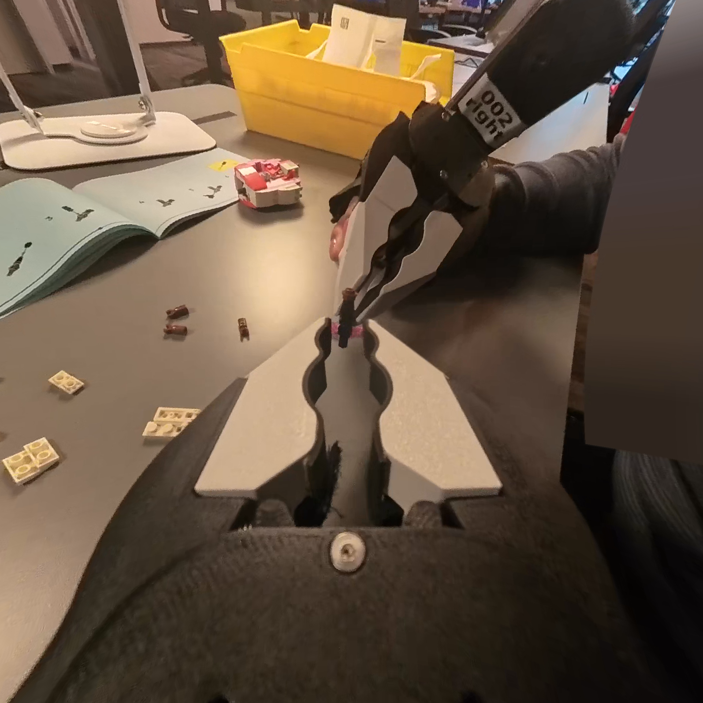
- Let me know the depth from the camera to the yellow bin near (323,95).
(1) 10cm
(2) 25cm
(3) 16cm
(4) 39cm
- 4
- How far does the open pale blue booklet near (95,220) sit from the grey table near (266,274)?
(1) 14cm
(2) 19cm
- 1
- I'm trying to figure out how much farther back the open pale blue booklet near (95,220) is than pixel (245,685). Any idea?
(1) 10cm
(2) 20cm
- 2
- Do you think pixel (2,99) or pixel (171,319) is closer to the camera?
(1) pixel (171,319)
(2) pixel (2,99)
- 1
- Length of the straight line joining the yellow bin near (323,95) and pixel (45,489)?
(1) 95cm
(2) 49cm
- 2
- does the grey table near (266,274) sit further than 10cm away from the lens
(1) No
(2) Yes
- 2
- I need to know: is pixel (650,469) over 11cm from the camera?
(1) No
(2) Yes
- 2
